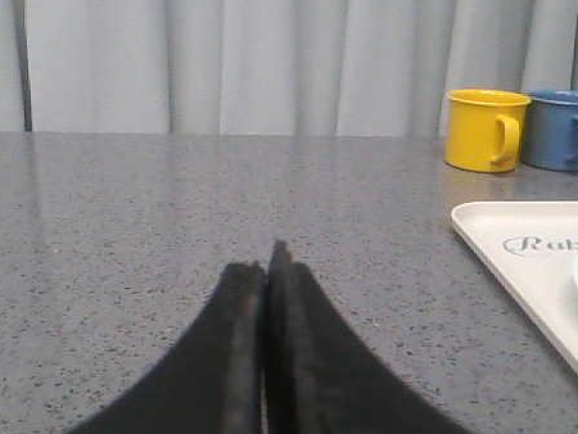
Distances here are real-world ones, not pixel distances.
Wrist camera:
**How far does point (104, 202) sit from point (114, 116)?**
Approximately 234 mm

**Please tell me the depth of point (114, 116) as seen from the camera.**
Approximately 701 mm

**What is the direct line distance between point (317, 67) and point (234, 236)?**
Approximately 342 mm

